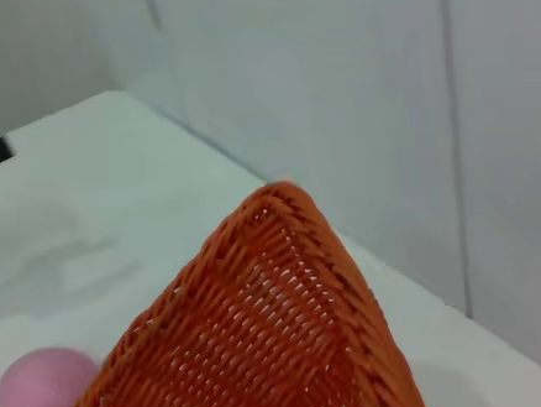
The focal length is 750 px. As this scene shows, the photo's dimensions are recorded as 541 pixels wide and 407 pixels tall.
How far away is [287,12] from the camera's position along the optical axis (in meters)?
0.516

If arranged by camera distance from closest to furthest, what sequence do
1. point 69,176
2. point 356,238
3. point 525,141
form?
1. point 525,141
2. point 356,238
3. point 69,176

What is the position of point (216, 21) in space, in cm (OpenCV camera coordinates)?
(-4.4, -14.9, 60.4)

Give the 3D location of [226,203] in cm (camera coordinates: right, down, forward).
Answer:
(-3.9, 0.0, 66.3)

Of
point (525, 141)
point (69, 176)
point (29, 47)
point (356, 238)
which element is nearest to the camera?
point (525, 141)

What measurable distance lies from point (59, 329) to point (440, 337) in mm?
281

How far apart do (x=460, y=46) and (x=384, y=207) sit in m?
0.158

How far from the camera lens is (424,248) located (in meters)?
0.516

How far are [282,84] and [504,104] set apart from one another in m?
0.210

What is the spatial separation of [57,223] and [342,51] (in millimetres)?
341

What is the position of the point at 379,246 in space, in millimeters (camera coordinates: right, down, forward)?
(81, 32, 562)

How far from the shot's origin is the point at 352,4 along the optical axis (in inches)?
17.94

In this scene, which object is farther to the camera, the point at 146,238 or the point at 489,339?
the point at 146,238

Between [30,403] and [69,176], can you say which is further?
[69,176]

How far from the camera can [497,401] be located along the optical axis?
46.2 centimetres

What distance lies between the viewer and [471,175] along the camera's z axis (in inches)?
17.37

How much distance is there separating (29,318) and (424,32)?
0.376 metres

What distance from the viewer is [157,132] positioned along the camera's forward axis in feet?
2.619

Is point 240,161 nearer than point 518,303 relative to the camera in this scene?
No

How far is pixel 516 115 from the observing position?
39.1 centimetres

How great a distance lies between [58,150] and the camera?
31.76 inches

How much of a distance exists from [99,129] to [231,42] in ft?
0.931

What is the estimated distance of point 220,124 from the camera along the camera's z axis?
2.272ft
